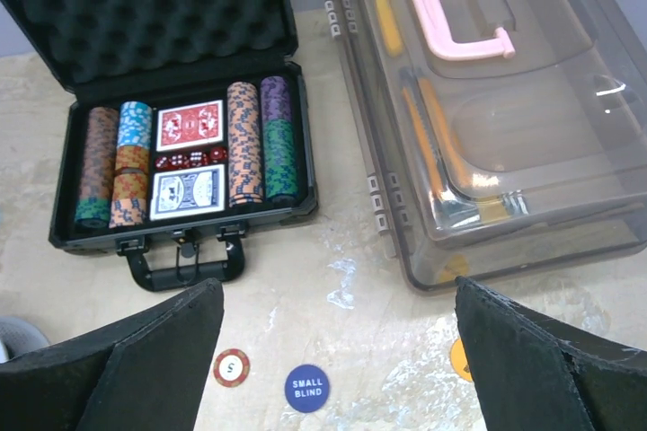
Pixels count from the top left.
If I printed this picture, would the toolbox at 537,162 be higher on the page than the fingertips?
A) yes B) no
A
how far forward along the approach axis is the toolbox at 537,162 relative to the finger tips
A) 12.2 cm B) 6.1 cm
A
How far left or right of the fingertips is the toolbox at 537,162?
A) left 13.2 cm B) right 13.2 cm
B
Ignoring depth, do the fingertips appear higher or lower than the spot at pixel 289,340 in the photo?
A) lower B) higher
B
